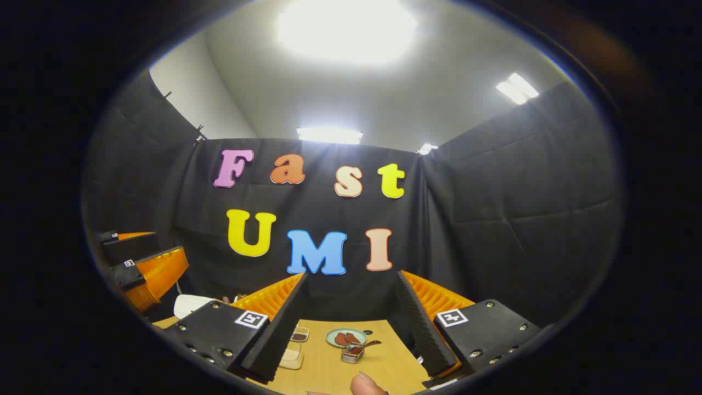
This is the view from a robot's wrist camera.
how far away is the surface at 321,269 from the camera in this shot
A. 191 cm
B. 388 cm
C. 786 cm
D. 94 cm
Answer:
D
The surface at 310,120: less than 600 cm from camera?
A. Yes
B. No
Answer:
A
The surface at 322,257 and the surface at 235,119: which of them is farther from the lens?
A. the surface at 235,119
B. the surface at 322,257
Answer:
A
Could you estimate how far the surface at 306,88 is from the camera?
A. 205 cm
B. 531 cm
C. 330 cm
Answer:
A
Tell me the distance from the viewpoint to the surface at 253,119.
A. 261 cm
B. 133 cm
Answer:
A
